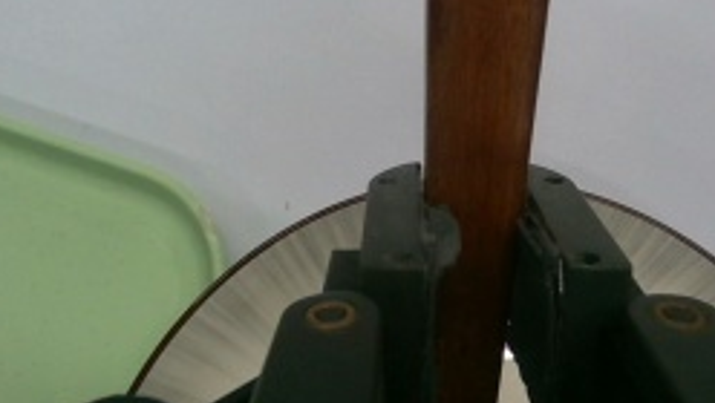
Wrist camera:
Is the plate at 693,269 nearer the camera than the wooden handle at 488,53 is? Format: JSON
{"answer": false}
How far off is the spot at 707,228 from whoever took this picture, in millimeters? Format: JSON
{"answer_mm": 183}
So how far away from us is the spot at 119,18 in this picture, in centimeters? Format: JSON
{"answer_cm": 20.9}
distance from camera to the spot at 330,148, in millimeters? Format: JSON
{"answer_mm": 194}
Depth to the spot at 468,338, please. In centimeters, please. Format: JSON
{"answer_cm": 9.3}
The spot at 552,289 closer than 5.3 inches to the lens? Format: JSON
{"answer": true}
